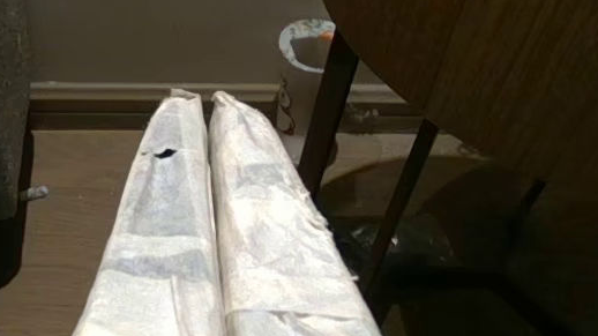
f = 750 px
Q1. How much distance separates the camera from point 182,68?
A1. 98.3 centimetres

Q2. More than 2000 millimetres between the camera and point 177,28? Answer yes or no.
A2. no

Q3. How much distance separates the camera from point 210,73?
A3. 99.3 centimetres

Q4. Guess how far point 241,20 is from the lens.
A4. 92.8 centimetres

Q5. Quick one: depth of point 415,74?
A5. 46.0 centimetres

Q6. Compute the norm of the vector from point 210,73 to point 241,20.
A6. 9.8 centimetres

